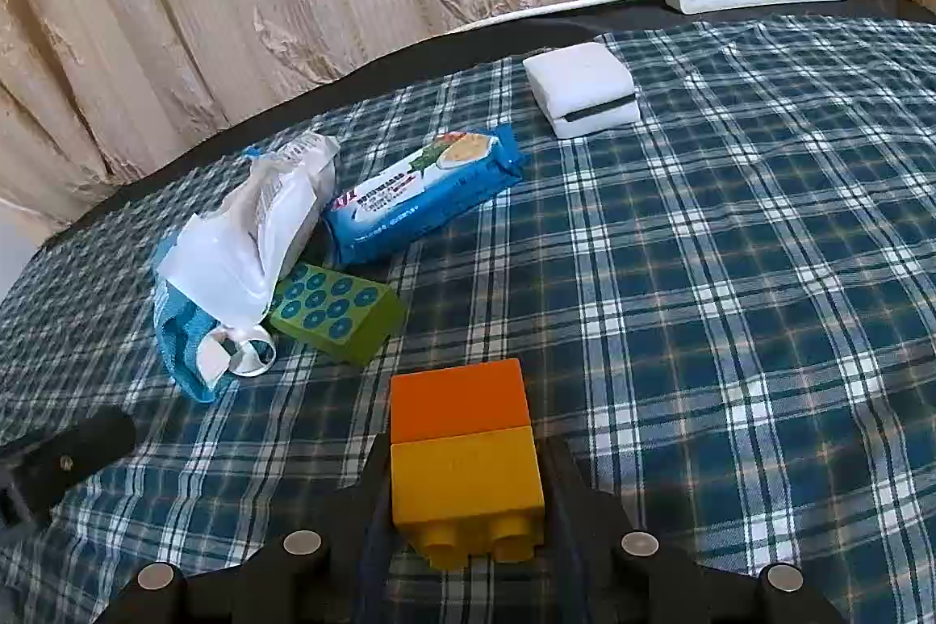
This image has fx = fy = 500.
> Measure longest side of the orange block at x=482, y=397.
1.2 inches.
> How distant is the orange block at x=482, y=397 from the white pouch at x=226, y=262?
5.1 inches.
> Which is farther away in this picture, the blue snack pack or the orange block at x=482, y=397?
The blue snack pack.
